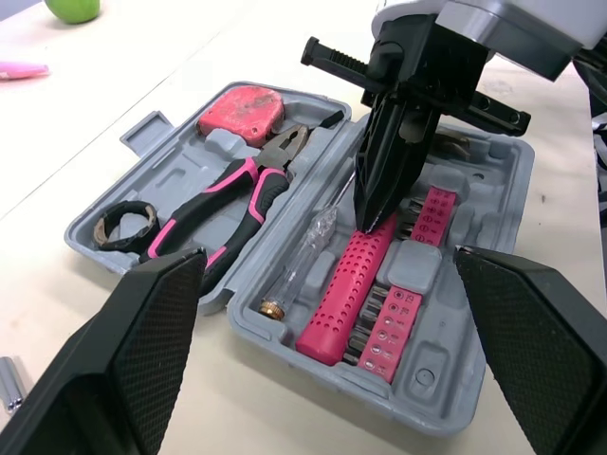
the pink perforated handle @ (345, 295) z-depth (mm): 185
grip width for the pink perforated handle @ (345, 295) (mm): 19
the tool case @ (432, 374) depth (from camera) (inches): 6.7
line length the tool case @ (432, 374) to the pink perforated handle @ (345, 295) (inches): 2.1
